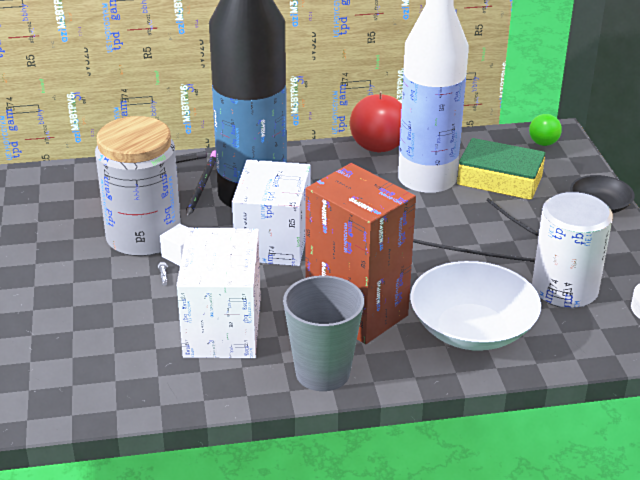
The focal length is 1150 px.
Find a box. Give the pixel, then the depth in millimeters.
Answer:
(363,242), 1147 millimeters

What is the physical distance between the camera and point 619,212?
1425 millimetres

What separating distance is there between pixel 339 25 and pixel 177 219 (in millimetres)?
629

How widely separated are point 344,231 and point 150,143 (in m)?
0.260

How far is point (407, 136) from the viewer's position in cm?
143.0

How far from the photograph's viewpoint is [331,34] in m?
1.858

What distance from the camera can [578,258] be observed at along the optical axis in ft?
4.021

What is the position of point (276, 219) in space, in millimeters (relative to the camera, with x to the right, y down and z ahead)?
(-49, -23, 1296)

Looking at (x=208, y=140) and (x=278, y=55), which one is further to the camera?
(x=208, y=140)

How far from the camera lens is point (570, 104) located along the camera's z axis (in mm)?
2747

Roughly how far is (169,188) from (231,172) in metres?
0.111

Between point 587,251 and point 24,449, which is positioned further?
point 587,251

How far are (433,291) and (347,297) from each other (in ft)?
0.466

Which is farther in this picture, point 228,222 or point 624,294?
point 228,222

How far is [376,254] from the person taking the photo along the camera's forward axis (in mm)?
1158

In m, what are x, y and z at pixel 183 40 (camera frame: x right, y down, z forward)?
(-0.216, -0.315, 1.820)

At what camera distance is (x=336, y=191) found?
117.1 cm

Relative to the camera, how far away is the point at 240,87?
4.341 feet
